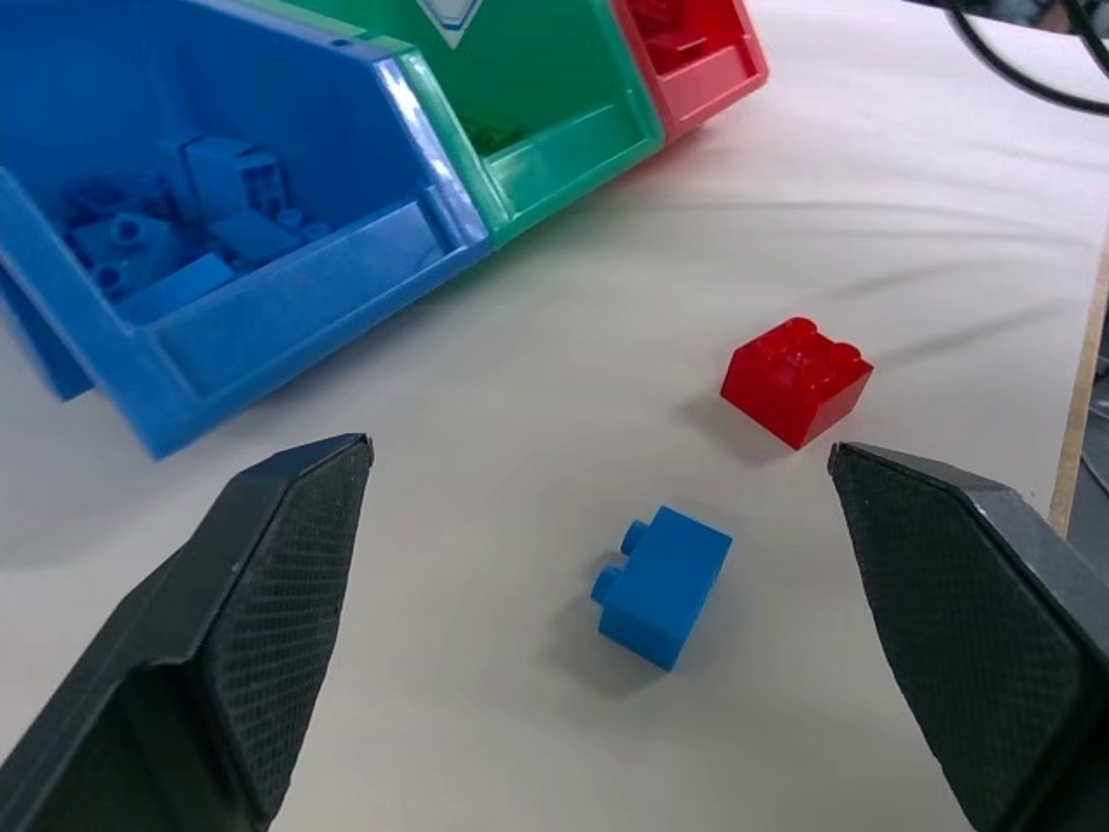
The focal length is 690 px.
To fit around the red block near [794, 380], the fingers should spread 0.039 meters.
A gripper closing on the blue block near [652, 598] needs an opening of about 0.020 meters.
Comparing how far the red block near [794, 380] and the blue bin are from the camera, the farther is the blue bin.
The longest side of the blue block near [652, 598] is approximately 0.036 meters.
